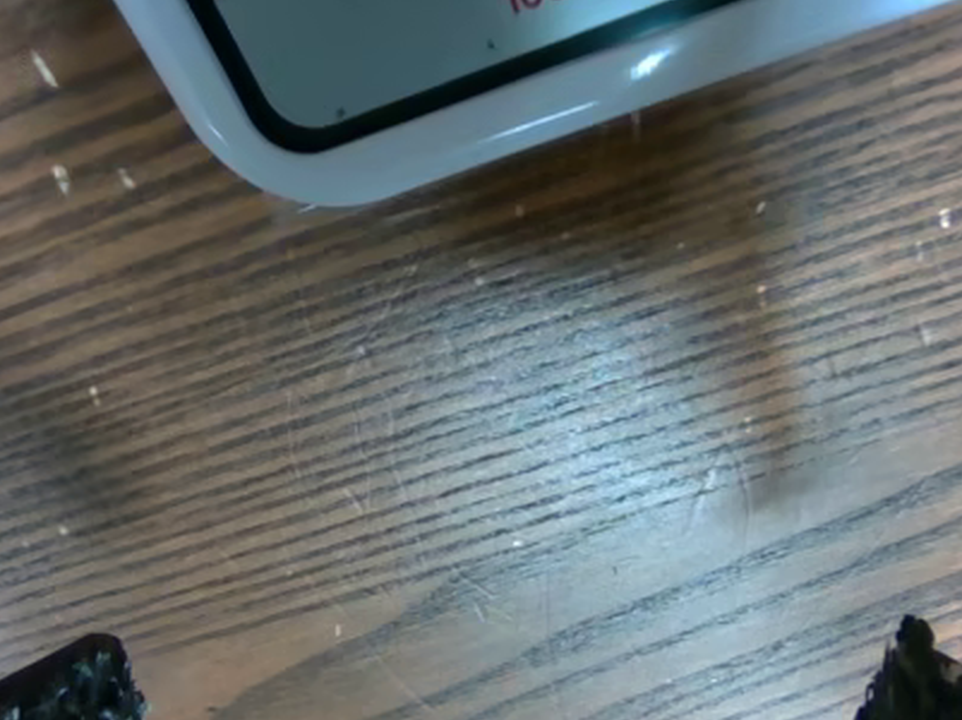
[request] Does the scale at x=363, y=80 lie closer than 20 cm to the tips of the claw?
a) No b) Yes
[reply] b
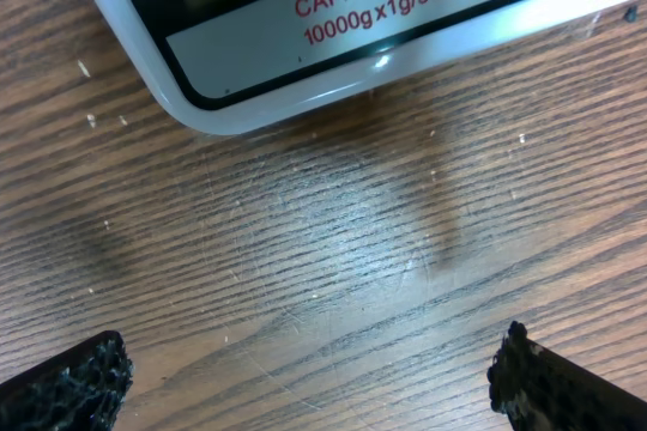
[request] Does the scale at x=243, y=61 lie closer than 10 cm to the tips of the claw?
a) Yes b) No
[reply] a
